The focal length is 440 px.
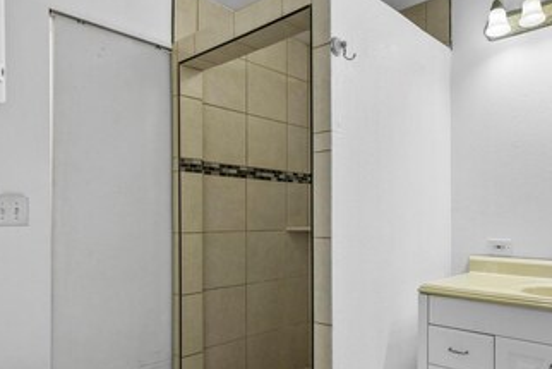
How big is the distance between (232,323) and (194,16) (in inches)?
68.2

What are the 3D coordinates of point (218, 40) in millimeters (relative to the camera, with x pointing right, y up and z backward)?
(-238, 663, -2225)

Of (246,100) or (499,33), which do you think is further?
(246,100)

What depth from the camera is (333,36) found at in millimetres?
1657

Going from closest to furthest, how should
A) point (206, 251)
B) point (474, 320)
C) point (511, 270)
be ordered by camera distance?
point (474, 320), point (511, 270), point (206, 251)

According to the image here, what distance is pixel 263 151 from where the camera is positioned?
2.91 meters

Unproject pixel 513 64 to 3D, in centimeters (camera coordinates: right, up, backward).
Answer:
(117, 59, -205)

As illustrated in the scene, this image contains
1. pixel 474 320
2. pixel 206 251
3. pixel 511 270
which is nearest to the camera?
pixel 474 320

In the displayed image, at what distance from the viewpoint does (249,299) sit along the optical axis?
9.02ft

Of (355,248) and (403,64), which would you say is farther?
(403,64)

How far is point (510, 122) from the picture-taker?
2.04 m

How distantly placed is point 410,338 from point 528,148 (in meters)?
1.07

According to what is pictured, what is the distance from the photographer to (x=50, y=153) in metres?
2.12

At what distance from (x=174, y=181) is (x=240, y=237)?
1.72ft

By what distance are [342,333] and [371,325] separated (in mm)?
193

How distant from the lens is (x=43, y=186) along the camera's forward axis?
2088 millimetres

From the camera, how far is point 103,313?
2233 mm

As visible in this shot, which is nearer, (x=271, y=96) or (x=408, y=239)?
(x=408, y=239)

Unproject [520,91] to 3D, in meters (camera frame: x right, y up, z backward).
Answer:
(1.19, 0.45, -2.01)

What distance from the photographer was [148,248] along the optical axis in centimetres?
240

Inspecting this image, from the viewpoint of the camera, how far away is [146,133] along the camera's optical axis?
2.44 m

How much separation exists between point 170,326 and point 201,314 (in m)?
0.16

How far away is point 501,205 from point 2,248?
2.18 meters
